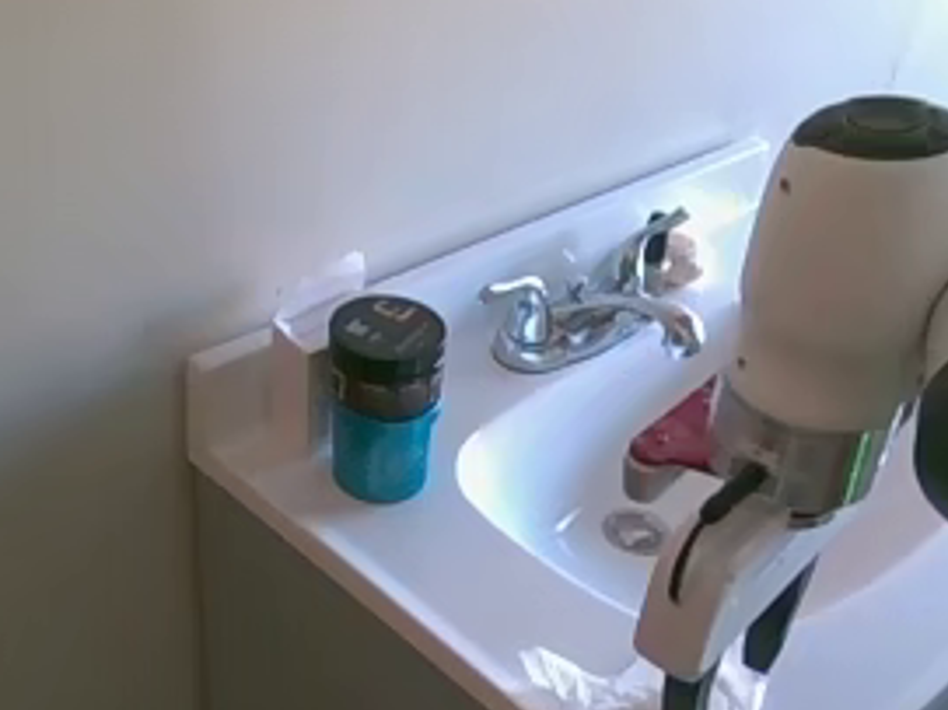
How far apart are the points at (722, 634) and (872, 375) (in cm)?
14.3
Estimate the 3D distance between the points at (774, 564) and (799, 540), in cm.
2.6
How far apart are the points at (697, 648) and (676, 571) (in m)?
0.045
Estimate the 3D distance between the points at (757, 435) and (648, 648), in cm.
11.3
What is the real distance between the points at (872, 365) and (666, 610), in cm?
14.4
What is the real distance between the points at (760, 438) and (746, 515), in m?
0.038
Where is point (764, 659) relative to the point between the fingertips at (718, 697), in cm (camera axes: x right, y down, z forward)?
2.9, -2.1, 1.9
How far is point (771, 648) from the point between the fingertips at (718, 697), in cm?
4.4
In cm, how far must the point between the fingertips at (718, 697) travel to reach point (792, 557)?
12.0
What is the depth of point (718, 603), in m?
0.638
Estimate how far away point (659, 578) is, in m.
0.643
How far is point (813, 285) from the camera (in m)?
0.583
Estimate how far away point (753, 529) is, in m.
0.644
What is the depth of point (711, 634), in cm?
65.3
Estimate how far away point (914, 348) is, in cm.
61.2
